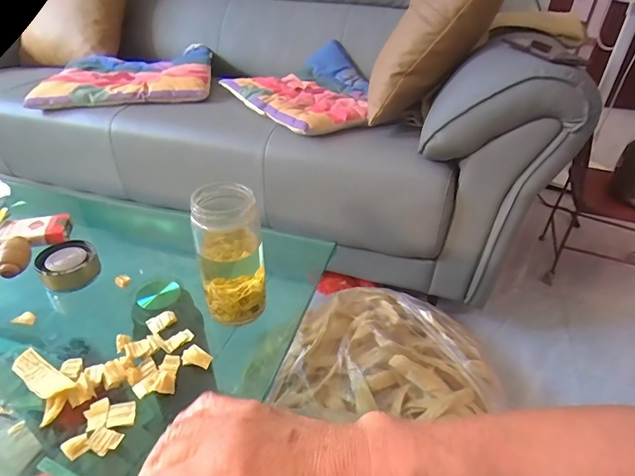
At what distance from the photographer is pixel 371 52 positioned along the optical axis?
117.7 centimetres

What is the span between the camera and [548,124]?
702 millimetres

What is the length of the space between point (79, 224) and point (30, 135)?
0.323 m

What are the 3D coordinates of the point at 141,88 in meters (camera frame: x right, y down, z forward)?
(-0.448, -0.379, 1.036)

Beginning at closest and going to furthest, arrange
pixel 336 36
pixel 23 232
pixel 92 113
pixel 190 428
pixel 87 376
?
pixel 190 428
pixel 87 376
pixel 23 232
pixel 92 113
pixel 336 36

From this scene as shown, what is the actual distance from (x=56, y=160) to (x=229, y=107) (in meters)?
0.507

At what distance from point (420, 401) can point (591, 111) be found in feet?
1.892

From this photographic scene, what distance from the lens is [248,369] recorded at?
32.34 inches

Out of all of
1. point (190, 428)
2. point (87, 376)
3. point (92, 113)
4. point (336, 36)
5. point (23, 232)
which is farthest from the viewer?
point (336, 36)

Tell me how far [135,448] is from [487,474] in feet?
1.784

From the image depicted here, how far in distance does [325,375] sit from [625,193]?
0.964 m

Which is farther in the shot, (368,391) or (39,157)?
(39,157)

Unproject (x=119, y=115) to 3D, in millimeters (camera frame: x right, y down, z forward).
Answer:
(-488, -301, 1004)

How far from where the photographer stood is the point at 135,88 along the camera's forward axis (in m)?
1.036

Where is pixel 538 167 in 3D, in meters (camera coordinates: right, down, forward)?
(0.425, -0.136, 0.782)

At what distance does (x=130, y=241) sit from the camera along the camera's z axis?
1.034 metres

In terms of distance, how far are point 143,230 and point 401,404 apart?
73.7 cm

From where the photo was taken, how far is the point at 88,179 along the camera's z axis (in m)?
1.106

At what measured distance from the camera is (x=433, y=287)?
3.236 feet

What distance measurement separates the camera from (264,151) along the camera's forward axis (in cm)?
90.6

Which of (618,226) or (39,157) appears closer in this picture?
(39,157)

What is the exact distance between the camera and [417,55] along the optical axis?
2.676ft

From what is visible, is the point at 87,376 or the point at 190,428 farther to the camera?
the point at 87,376
